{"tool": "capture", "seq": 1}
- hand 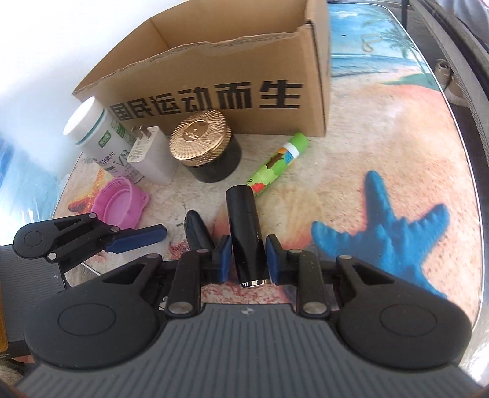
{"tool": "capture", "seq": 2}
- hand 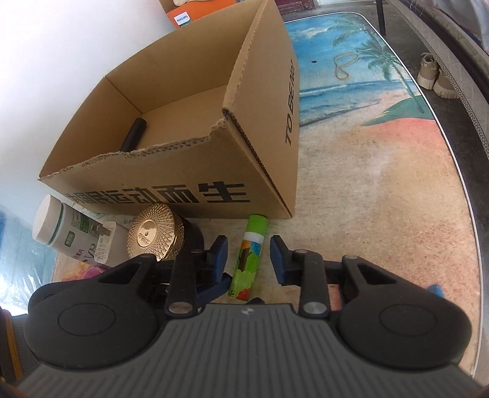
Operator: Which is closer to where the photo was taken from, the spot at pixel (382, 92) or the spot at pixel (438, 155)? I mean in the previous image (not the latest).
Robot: That's the spot at pixel (438, 155).
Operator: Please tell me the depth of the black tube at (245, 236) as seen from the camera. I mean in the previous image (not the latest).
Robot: The camera is 14.1 cm from the black tube at (245, 236).
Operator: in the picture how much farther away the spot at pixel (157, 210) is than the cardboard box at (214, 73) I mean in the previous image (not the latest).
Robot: 6.2 cm behind.
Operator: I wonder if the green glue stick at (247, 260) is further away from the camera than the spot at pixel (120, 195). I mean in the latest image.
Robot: nope
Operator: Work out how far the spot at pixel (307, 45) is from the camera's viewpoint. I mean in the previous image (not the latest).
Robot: It's roughly 11.9 cm from the lens.
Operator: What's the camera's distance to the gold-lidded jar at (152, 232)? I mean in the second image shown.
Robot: It's about 16.7 cm away.
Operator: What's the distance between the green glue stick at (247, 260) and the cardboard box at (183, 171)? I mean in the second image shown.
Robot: Around 7.6 cm.
